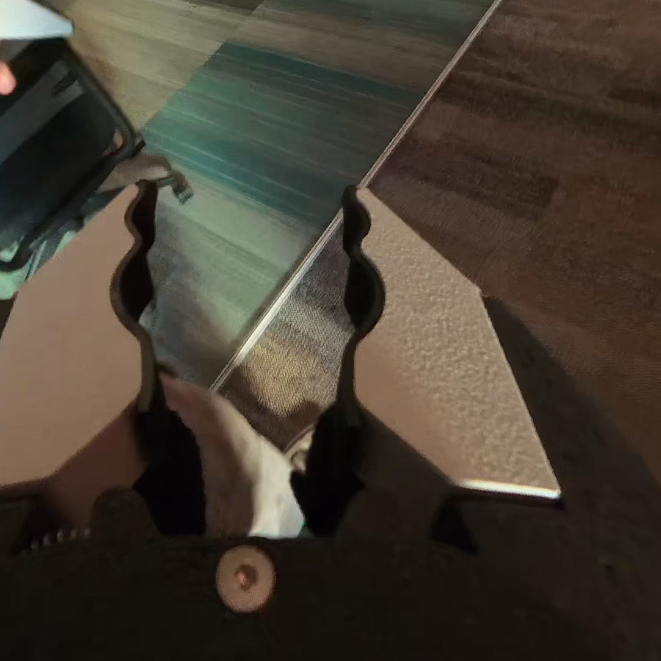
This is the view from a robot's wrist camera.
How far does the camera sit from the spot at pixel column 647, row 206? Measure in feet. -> 4.4ft.
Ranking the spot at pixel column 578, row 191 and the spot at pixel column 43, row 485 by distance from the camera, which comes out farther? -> The spot at pixel column 578, row 191.
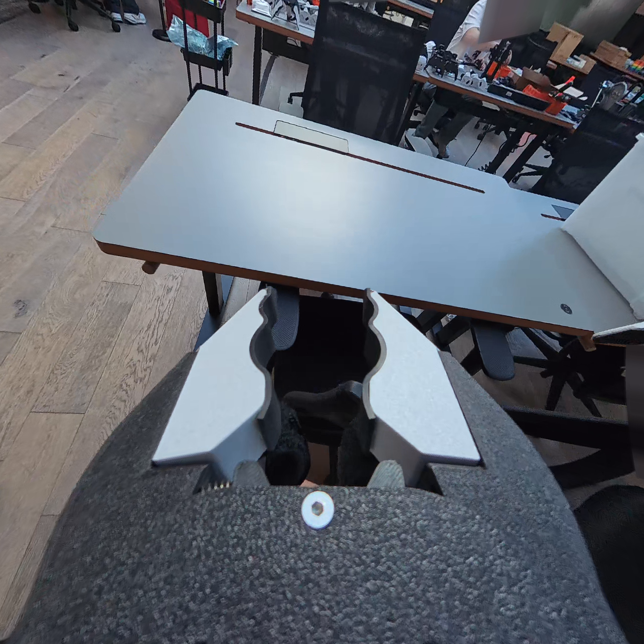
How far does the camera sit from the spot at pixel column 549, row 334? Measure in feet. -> 4.5ft.
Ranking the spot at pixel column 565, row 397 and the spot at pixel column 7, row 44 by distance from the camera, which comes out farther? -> The spot at pixel column 7, row 44.
